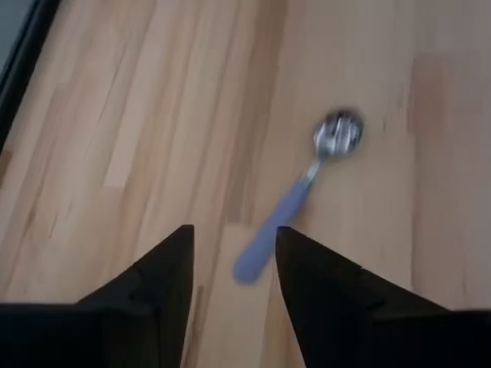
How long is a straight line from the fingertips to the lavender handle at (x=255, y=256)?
Right now, the lavender handle at (x=255, y=256) is 14.3 cm from the gripper tips.

